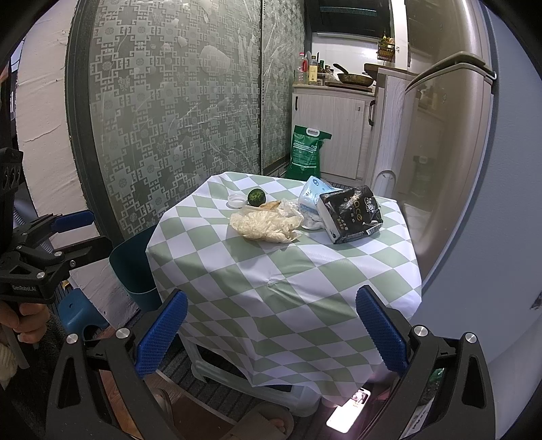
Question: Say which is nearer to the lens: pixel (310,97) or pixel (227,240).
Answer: pixel (227,240)

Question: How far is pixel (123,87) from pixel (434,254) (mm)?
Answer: 738

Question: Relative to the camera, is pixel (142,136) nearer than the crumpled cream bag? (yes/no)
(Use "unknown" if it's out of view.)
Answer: no

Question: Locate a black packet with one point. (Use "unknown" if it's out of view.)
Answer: (351,214)

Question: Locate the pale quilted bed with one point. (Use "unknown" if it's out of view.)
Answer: unknown

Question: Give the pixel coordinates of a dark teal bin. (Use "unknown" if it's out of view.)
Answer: (132,264)

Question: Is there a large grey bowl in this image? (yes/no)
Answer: no

